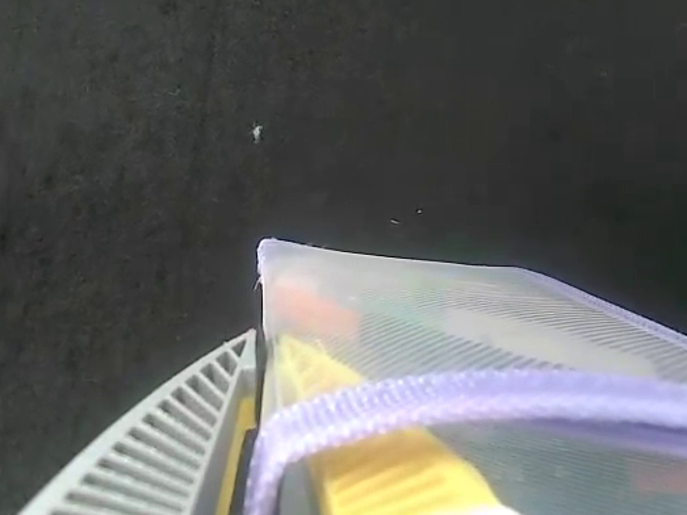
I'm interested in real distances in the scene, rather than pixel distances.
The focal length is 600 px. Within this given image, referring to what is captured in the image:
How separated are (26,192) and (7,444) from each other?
113 mm

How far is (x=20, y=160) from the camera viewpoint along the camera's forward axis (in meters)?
0.271

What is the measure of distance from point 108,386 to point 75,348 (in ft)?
0.074

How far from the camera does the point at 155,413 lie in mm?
100

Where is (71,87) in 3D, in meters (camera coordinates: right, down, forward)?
(-0.126, -0.079, 0.274)

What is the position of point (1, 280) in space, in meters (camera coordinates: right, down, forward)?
(-0.154, 0.010, 0.267)

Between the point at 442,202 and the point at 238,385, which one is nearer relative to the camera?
the point at 238,385

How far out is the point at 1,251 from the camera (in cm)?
26.8

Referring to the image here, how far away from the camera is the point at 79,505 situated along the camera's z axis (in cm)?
8.0

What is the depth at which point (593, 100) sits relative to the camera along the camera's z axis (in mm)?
283

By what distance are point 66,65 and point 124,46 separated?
2.8 cm

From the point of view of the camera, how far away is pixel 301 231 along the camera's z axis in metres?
0.275

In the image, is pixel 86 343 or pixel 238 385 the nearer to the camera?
pixel 238 385

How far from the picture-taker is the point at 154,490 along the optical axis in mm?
85

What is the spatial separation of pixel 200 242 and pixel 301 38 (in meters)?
0.105

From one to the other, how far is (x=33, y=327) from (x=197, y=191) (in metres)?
0.096

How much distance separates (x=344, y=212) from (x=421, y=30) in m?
0.091

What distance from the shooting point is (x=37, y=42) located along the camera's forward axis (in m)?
0.275

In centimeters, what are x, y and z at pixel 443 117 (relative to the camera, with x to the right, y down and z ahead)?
(4.6, -6.4, 27.7)

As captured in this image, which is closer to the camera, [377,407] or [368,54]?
[377,407]

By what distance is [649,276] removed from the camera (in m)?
0.280
